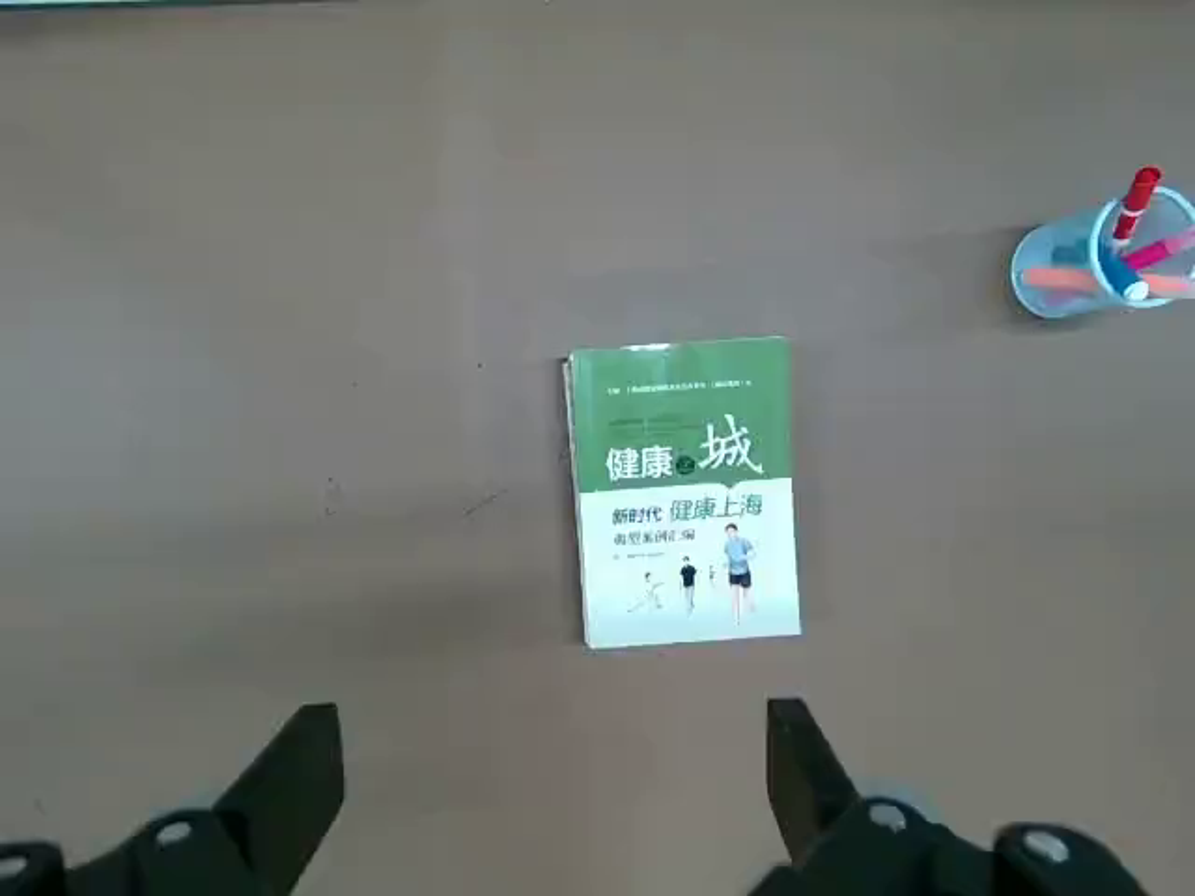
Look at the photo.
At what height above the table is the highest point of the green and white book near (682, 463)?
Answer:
Its top is 4.8 cm up.
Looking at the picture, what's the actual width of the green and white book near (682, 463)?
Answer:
That'd be about 17.1 cm.
